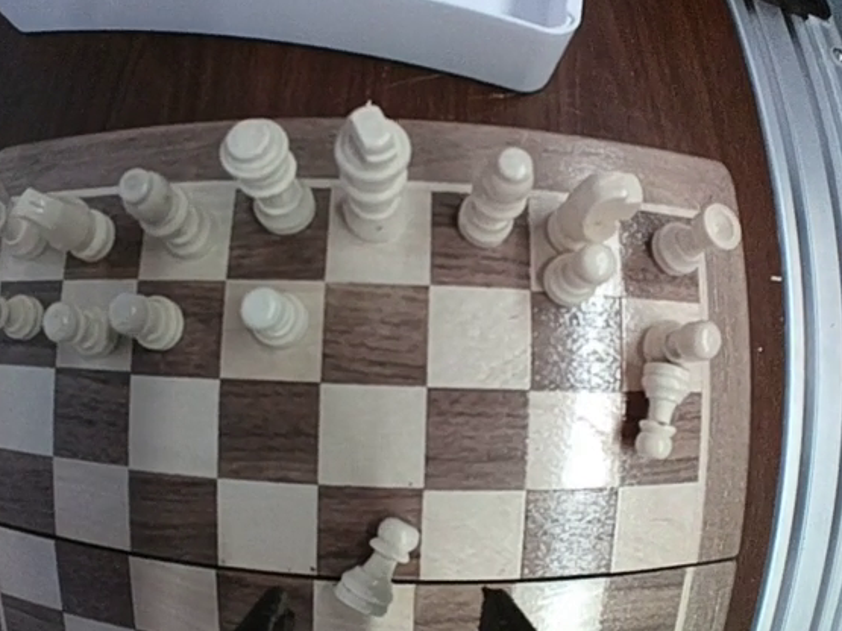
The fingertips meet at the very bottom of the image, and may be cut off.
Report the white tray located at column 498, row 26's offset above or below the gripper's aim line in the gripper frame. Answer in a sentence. The gripper should go 124 mm up.
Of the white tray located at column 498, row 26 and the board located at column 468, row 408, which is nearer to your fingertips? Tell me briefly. The board.
